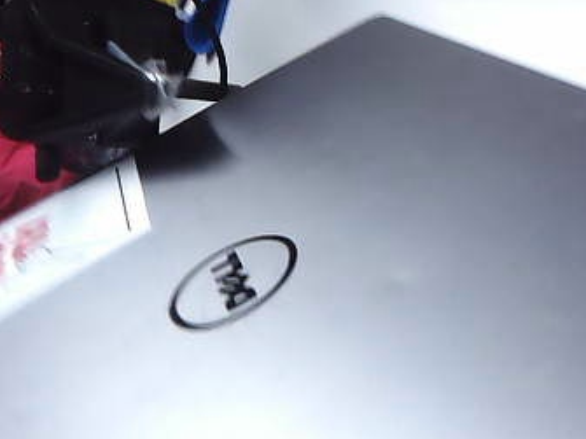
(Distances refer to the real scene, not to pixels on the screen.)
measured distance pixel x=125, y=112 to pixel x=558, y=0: 17 cm
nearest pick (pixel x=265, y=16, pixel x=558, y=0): Pixel x=558, y=0
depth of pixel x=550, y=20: 29 cm
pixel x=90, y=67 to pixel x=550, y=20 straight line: 18 cm
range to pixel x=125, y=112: 32 cm
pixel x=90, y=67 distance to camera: 32 cm
